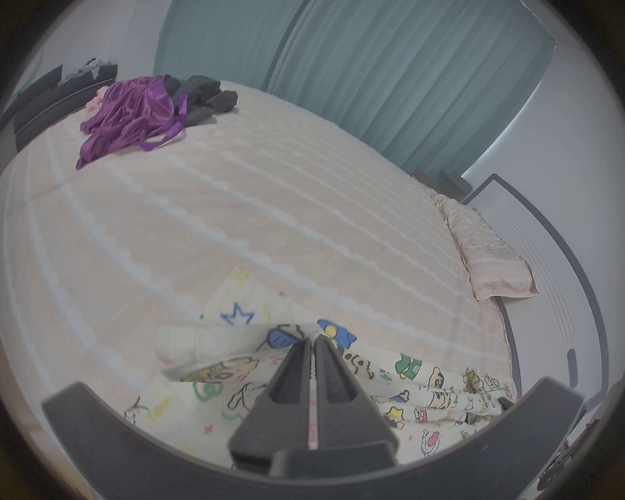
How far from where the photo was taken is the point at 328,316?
0.565 ft

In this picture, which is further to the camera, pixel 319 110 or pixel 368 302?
pixel 319 110

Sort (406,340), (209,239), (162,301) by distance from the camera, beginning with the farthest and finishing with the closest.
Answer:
(406,340)
(209,239)
(162,301)

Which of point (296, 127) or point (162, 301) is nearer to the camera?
point (162, 301)

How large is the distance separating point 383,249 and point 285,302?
21.4cm

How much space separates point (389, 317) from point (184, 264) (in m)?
0.248

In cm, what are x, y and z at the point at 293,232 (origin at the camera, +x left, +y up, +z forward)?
(2.4, 2.2, 22.0)

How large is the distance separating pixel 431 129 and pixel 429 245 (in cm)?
121.6

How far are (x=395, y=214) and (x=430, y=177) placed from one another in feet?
4.430

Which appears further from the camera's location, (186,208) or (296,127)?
(296,127)

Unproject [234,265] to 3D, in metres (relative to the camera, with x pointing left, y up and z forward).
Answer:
(0.078, -0.016, 0.161)

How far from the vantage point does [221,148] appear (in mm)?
265

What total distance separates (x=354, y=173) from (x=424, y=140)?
3.836 feet

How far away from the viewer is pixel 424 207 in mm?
653

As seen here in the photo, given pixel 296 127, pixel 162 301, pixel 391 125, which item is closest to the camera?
pixel 162 301

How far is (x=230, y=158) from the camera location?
0.851ft

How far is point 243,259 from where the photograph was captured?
0.169 meters

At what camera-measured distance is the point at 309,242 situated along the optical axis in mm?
223

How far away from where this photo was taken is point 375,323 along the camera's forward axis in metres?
0.192

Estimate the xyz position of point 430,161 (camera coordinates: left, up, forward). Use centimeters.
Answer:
(-103.2, 76.4, 117.2)

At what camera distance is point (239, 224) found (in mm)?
191

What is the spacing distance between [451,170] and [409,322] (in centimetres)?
167.2

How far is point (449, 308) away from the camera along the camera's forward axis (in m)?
0.288
